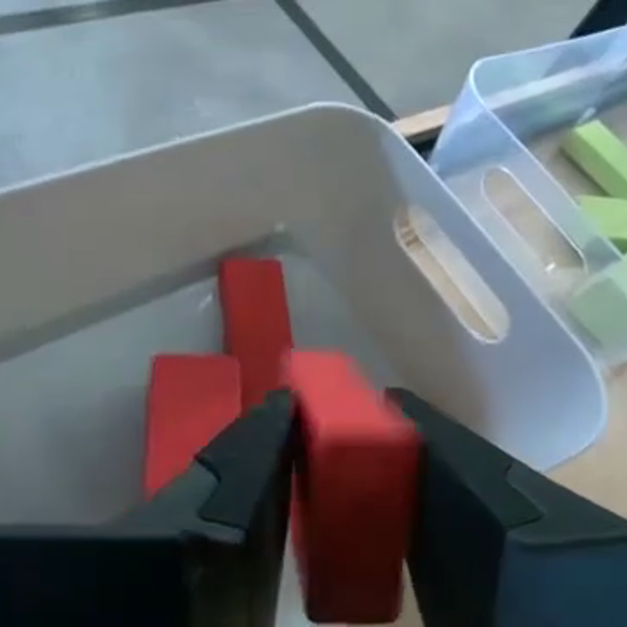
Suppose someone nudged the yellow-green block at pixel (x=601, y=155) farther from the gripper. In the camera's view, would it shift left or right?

right

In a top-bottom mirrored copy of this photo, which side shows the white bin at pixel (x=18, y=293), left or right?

left

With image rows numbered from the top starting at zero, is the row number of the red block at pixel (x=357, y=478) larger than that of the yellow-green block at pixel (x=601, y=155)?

yes

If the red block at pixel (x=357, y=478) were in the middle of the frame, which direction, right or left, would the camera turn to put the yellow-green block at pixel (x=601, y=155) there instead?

right

